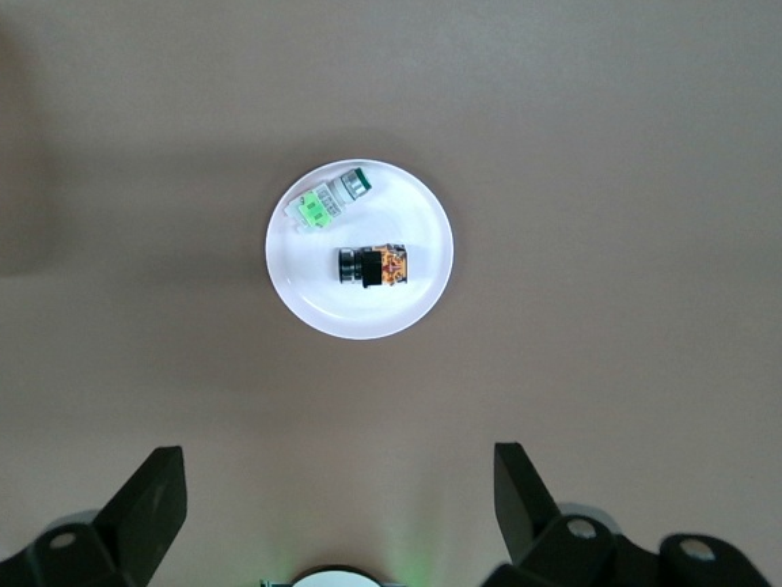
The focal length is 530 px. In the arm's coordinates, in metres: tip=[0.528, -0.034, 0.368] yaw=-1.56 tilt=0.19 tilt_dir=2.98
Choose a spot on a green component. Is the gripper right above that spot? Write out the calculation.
Green component: pixel (311, 209)
Spot straight below the gripper: (370, 211)
Offset right in the picture ≈ -0.055 m
Offset up in the picture ≈ 0.008 m
Picture right, in the arm's axes = (cos(yaw), sin(yaw)) = (cos(-1.56), sin(-1.56)) = (0.011, -1.000)
Picture up, in the arm's axes = (-sin(yaw), cos(yaw)) = (1.000, 0.011)
Move = offset right × picture right + offset up × picture up = -0.055 × (0.011, -1.000) + 0.008 × (1.000, 0.011) = (0.007, 0.055) m
Goal = tip + move = (0.528, -0.034) + (0.007, 0.055) = (0.535, 0.021) m
Length of the move = √(0.007² + 0.055²) = 0.055 m
Lined up (within 0.02 m)? 0.055 ≥ 0.02, so no
